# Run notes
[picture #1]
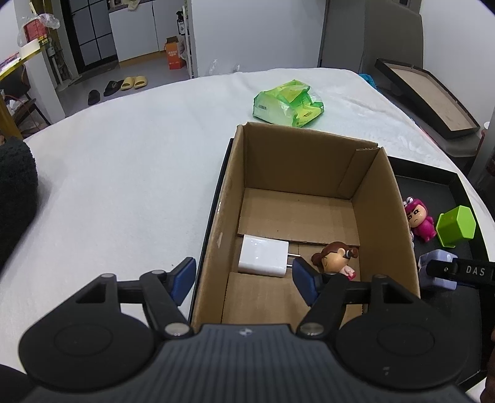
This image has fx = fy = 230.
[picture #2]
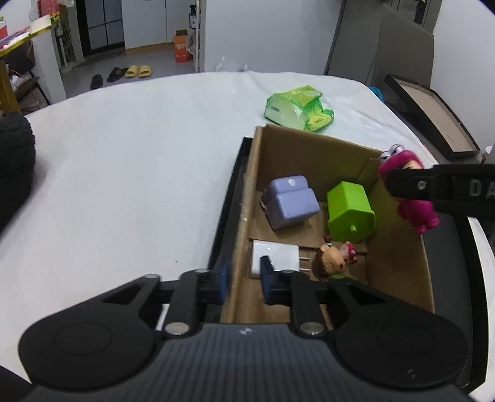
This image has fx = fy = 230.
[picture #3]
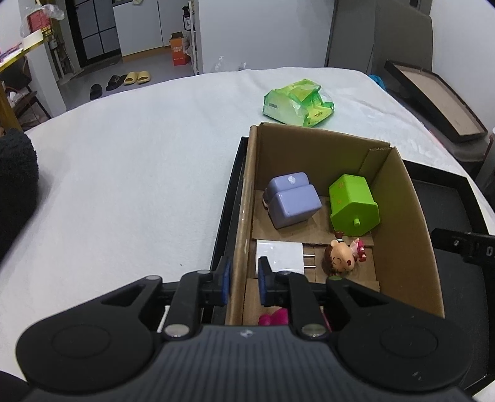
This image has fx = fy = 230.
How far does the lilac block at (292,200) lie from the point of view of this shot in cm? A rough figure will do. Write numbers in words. twenty-one centimetres
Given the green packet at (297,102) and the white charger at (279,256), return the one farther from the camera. the green packet
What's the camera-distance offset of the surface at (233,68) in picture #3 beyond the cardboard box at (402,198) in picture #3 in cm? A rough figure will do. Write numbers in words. one hundred fourteen centimetres
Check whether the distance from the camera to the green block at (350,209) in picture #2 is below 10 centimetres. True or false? false
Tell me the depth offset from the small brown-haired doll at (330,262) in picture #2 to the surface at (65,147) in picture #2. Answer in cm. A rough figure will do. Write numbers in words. thirteen centimetres
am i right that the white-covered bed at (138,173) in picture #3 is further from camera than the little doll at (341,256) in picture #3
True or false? true
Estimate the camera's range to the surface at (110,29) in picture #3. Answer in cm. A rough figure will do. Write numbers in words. one hundred eighty-seven centimetres
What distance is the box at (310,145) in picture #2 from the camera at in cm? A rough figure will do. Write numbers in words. twenty-one centimetres
